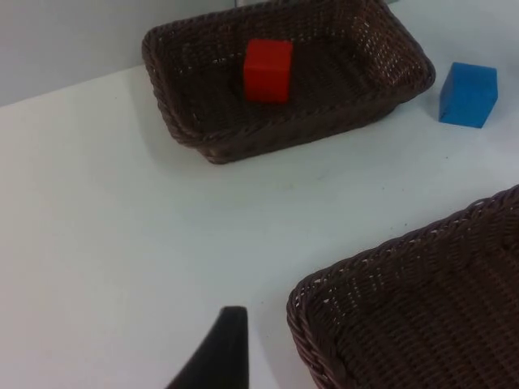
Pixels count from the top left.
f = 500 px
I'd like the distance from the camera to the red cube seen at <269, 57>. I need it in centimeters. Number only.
54.8

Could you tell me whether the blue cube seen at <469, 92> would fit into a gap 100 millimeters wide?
yes

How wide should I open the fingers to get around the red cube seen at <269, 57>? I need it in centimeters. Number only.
5.0

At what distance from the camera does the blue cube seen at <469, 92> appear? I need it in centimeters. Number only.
54.6

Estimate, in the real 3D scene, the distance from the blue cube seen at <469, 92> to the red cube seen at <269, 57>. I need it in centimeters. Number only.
22.1

